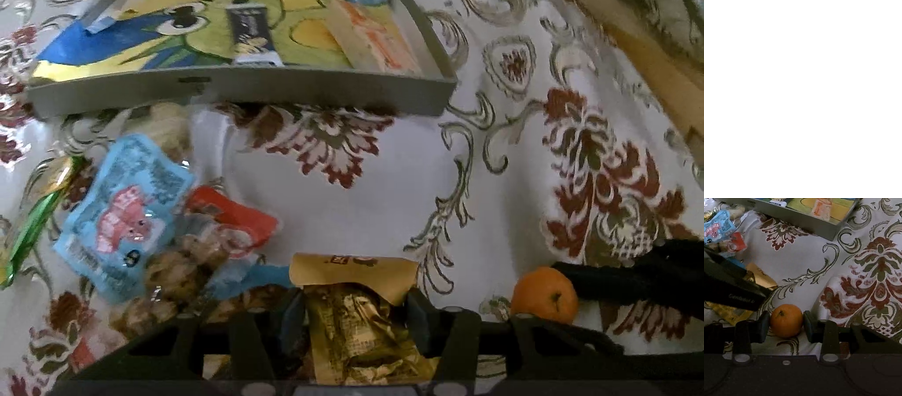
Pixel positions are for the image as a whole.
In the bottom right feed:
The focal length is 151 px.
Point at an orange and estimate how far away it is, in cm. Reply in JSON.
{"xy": [786, 320], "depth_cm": 12.5}
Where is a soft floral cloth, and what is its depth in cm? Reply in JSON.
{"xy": [875, 260], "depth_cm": 15.7}
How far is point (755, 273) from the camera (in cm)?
21.9
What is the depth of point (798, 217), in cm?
25.5
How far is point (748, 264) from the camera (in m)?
0.237
